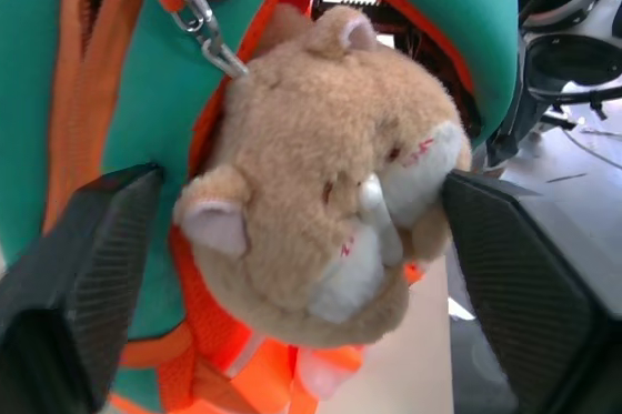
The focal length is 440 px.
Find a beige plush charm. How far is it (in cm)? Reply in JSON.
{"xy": [310, 207], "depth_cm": 8.9}
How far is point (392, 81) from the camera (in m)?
0.095
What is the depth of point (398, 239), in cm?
10.0
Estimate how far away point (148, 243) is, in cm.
8.9
